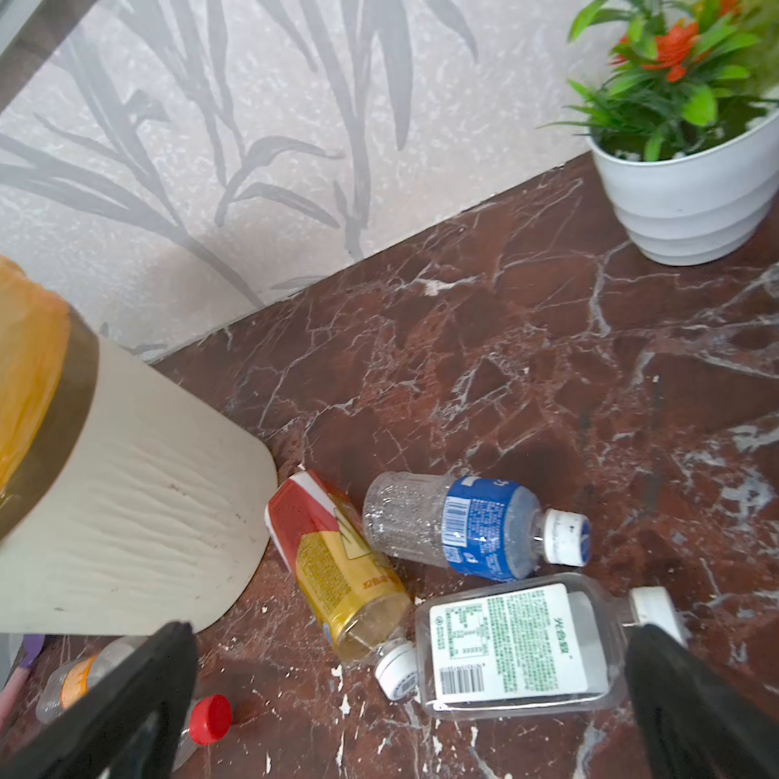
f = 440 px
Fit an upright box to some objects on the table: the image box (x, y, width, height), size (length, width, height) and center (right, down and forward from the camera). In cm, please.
- plastic bottle with blue label: [362, 472, 229, 109]; [15.7, 5.7, 6.4]; [6.3, 9.7, 31.5] cm

